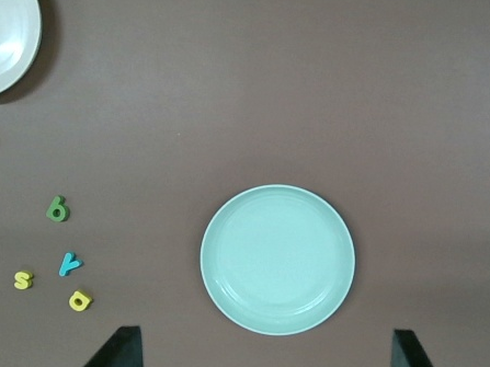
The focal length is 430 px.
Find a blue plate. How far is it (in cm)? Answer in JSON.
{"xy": [277, 249], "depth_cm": 56.0}
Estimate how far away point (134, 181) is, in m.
0.56
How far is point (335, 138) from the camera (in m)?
0.55
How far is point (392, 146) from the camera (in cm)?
54.5
